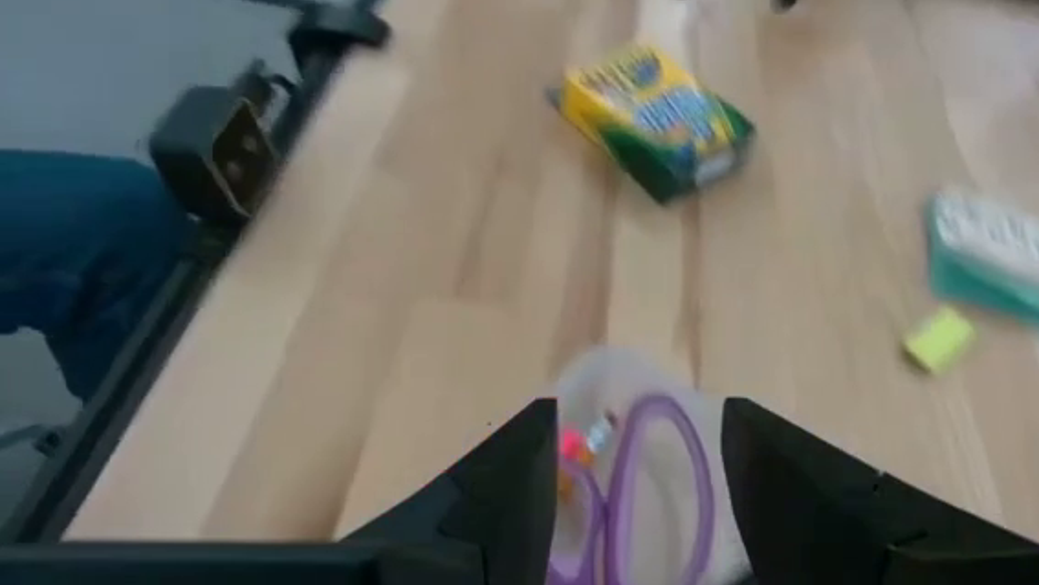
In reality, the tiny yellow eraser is 2.1 cm wide.
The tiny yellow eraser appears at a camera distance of 30.2 cm.
